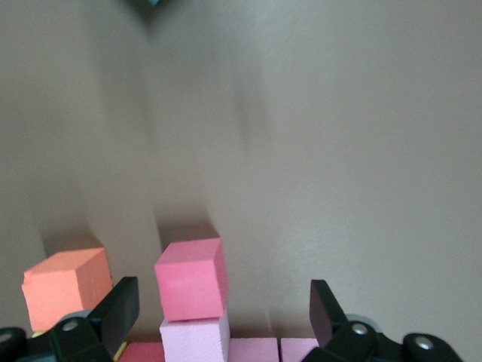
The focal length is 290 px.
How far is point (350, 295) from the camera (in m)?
0.334
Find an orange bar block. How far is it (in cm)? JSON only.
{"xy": [71, 280], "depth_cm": 28.2}
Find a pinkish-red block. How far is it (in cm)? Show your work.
Pixel: (191, 273)
Endpoints: (188, 241), (195, 319)
Apparent span = √((195 - 188)² + (319 - 241)²) = 78 px
Physical span ≈ 7.9 cm
Distance = focal length × physical span / apparent span = 290 × 7.9 / 78 = 29.4 cm
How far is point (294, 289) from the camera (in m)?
0.336
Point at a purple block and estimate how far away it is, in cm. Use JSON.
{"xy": [295, 348], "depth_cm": 34.1}
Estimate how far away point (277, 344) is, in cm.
34.9
